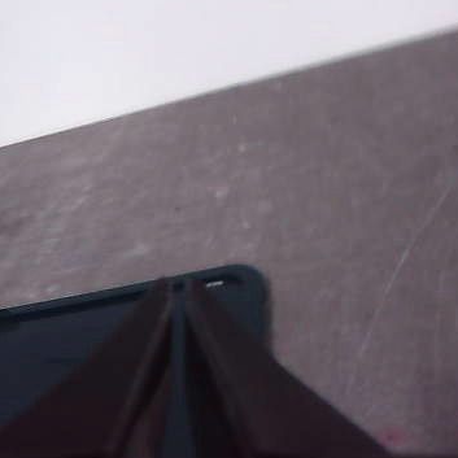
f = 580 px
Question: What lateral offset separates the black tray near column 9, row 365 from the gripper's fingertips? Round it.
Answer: The TCP must translate sideways to align with the black tray near column 9, row 365, by 11 cm to the left.

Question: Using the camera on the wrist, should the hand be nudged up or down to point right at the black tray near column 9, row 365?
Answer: Aiming the end effector at the black tray near column 9, row 365 requires, in the camera image, a move down.

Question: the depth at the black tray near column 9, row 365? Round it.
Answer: The black tray near column 9, row 365 is at a depth of 38 cm.

